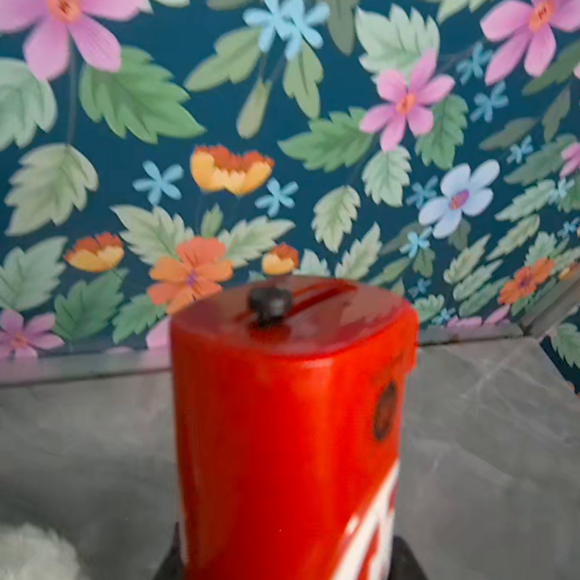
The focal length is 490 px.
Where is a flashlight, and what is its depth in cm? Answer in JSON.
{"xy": [284, 451], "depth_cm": 6.1}
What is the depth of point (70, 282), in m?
0.364
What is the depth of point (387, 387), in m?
0.069
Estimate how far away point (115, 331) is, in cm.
42.2
